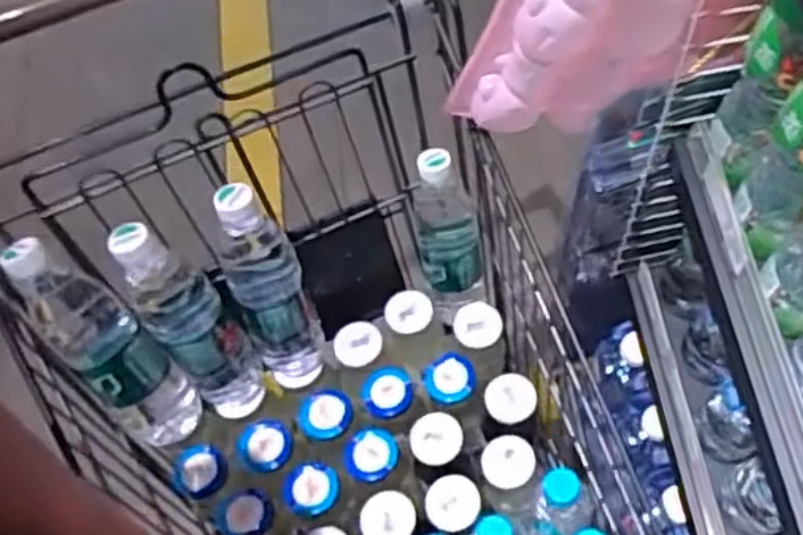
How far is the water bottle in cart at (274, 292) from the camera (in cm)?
76.0
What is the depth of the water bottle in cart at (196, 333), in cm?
73.8
